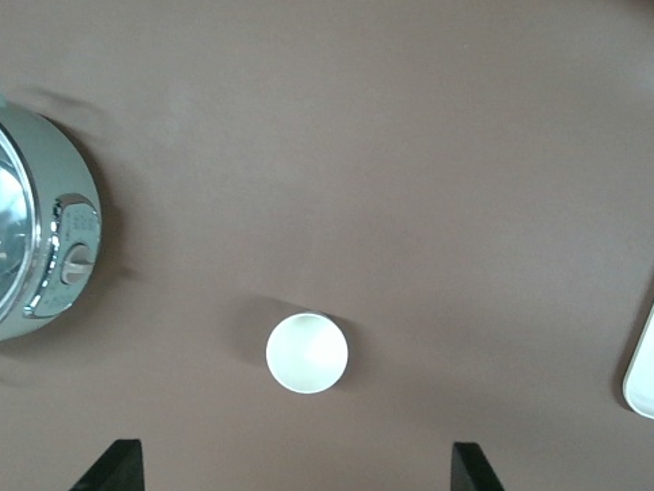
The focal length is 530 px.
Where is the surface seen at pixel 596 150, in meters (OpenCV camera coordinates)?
(0.289, -0.101, 0.563)

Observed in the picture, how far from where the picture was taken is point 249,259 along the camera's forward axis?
0.570m

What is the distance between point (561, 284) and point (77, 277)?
1.636 feet

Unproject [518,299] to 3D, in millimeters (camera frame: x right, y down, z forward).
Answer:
(209, 59, 568)

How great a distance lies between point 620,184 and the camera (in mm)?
563

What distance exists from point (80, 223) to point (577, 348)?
20.90 inches

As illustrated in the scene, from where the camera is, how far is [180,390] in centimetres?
57.5

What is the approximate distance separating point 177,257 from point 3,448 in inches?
11.71

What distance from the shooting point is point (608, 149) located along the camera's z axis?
1.845 ft

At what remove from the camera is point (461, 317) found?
56.9cm

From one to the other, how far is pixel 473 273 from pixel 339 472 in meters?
0.267

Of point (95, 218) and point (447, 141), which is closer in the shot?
point (95, 218)

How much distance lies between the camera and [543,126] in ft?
1.845

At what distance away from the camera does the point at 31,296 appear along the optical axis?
463 mm

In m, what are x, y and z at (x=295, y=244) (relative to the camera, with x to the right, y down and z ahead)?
(-0.034, -0.001, 0.569)

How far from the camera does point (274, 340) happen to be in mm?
489

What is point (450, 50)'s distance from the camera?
0.561 metres

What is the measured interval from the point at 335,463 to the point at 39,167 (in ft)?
1.384

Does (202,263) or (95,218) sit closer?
(95,218)

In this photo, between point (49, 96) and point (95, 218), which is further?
point (49, 96)

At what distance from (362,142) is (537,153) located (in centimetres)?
18.7
